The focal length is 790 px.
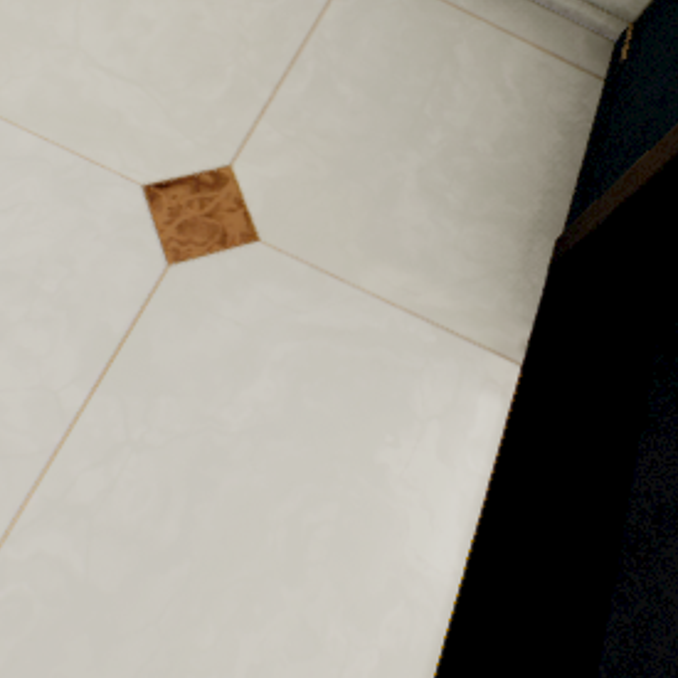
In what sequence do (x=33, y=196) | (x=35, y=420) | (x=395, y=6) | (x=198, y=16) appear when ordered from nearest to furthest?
(x=35, y=420)
(x=33, y=196)
(x=198, y=16)
(x=395, y=6)

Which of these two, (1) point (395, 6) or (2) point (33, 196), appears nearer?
(2) point (33, 196)

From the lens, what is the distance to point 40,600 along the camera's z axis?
1.16 metres

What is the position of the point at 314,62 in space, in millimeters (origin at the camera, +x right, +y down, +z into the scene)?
(-50, -565, 1544)

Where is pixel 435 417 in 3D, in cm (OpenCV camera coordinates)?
(17, 12, 136)

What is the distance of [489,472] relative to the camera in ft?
4.44

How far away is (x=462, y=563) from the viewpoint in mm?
1298

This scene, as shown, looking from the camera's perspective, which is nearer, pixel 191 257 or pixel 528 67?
pixel 191 257

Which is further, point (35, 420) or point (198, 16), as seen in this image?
point (198, 16)

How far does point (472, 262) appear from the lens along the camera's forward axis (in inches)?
58.1

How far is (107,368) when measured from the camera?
4.17ft

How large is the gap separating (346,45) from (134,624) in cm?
110

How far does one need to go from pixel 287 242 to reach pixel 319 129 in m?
0.26

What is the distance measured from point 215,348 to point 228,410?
102mm

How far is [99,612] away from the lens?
1.17 meters

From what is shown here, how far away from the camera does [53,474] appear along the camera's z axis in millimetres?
1210

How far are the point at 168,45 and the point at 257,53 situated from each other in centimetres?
17

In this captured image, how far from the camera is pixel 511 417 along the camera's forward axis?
54.6 inches

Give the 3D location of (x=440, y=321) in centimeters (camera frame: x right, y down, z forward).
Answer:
(18, -4, 142)

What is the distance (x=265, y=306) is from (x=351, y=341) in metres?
0.16

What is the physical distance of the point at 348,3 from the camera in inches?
63.6

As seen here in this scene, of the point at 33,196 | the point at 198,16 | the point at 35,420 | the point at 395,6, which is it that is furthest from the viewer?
the point at 395,6

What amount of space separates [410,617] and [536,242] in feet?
2.31
